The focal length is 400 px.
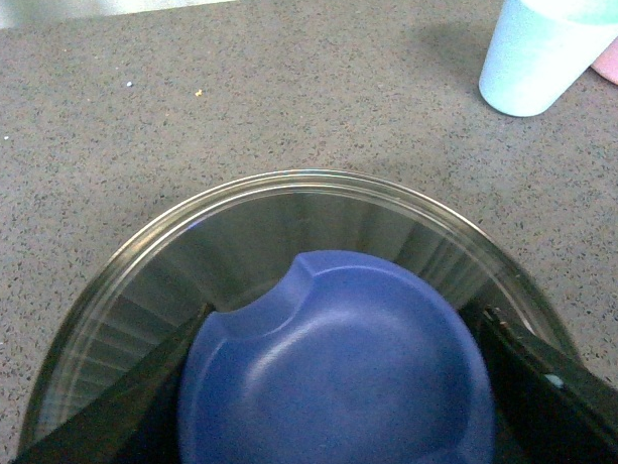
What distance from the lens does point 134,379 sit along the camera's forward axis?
0.072 metres

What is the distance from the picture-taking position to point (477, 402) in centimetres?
7.7

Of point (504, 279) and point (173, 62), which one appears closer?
point (504, 279)

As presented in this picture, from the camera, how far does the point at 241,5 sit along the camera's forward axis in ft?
1.236

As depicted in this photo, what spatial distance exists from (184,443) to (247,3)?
1.317 ft

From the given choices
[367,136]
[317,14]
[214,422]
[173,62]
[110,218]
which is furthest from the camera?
[317,14]

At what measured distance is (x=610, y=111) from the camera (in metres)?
0.320

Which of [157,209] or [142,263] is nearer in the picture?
[142,263]

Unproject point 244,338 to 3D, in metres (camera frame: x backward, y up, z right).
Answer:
(-0.082, -0.022, -0.013)

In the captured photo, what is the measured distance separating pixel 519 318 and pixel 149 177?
9.11 inches

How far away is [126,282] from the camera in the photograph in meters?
0.138

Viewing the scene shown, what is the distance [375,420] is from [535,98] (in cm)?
29.6

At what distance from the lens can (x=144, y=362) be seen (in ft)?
0.248

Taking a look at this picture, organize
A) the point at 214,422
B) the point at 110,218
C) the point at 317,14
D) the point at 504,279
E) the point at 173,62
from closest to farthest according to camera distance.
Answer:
the point at 214,422, the point at 504,279, the point at 110,218, the point at 173,62, the point at 317,14

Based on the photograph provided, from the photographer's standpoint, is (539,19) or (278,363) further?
(539,19)

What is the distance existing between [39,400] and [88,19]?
363mm

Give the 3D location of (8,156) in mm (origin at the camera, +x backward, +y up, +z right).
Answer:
(-273, 52, -206)

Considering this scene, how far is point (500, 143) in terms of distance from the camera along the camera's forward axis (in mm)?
297

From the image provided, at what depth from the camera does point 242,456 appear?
75 millimetres

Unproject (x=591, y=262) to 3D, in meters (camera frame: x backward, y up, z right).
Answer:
(-0.247, -0.019, 0.175)

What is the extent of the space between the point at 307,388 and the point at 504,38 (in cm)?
29.8

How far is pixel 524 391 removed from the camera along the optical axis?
0.074 metres

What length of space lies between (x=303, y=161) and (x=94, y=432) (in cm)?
23.3
